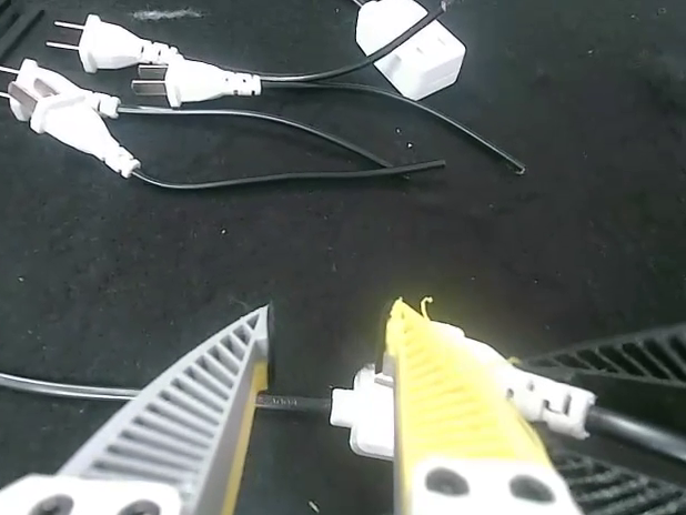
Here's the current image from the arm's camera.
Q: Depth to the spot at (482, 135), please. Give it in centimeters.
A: Depth: 23.5 cm.
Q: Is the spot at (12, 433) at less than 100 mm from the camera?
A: No.
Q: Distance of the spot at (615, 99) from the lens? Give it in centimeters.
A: It's about 25.5 cm away.
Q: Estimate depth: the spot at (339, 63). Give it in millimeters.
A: I'd say 243 mm.
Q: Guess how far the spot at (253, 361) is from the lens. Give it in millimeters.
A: The depth is 104 mm.
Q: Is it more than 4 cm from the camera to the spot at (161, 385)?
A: Yes.
